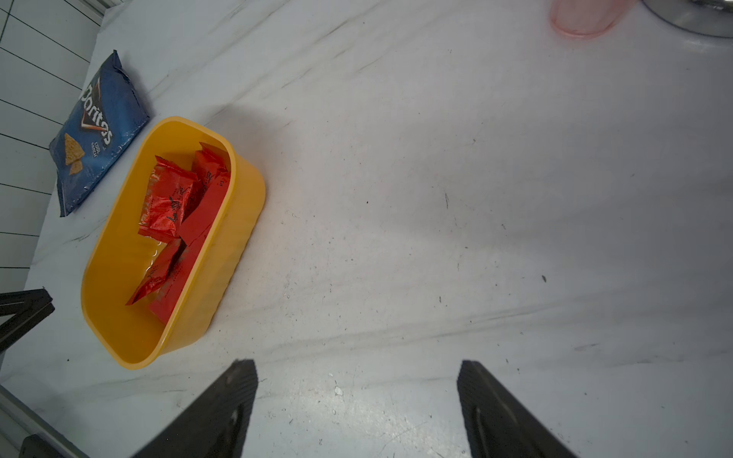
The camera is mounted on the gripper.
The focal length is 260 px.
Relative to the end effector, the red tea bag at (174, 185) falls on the left.
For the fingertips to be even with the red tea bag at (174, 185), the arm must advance 22.5 cm.
